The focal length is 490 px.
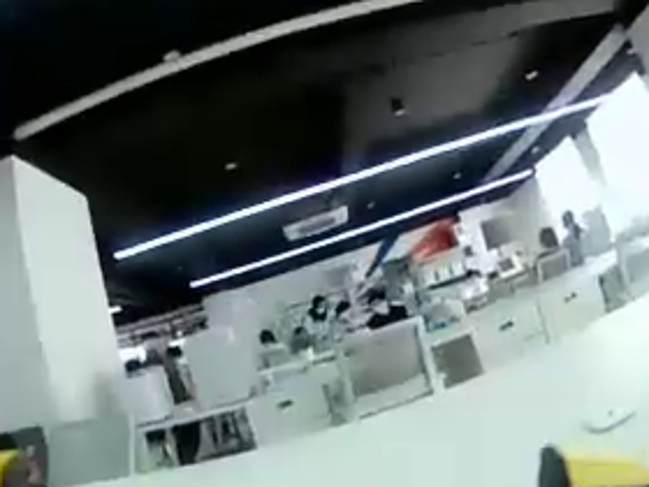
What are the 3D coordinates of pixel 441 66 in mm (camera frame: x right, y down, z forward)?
(1025, -1505, 3917)

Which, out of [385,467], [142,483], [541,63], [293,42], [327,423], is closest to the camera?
[385,467]

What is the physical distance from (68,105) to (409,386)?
2.537 metres

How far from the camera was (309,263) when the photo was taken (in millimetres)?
5160

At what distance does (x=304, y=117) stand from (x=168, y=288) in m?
2.286

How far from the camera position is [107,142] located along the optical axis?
10.641 ft

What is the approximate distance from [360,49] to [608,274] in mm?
2279

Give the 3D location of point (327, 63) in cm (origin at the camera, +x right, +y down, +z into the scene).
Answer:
(4.1, -130.2, 338.8)

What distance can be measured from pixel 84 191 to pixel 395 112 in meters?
2.833

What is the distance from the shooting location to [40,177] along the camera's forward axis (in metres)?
2.962

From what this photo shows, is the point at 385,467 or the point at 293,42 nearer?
the point at 385,467

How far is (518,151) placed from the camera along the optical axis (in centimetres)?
527.3

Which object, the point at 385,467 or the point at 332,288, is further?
the point at 332,288

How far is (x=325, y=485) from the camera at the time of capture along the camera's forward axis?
1.954 ft

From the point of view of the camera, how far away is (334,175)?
5009 millimetres

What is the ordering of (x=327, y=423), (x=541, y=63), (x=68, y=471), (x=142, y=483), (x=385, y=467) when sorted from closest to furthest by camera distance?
(x=385, y=467) < (x=142, y=483) < (x=68, y=471) < (x=327, y=423) < (x=541, y=63)

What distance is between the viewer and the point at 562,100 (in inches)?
200.92

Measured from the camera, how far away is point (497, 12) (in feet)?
11.128

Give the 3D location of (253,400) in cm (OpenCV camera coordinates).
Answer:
(-33.4, 76.2, 227.5)

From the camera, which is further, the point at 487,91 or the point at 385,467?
the point at 487,91

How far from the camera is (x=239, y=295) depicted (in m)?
4.928

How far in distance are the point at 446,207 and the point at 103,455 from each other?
4.484 m

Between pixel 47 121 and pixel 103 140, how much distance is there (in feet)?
1.852
